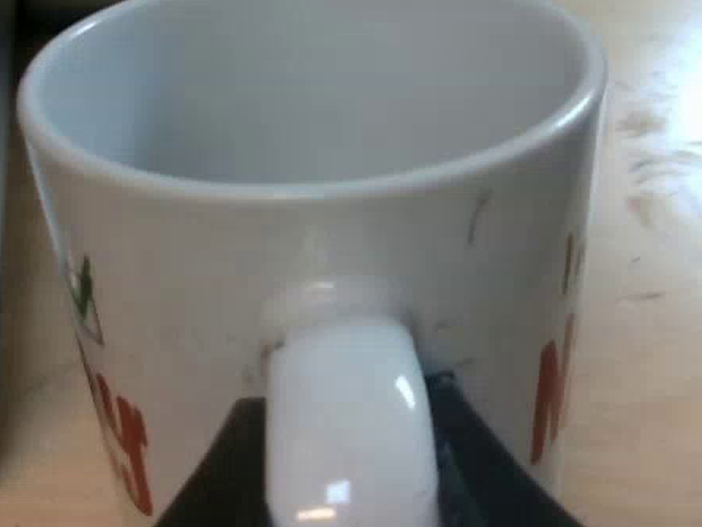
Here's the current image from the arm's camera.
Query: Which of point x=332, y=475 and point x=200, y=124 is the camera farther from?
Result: Point x=200, y=124
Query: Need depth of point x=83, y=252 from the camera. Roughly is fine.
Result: Approximately 12cm
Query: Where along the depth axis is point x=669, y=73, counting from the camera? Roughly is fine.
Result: Approximately 34cm
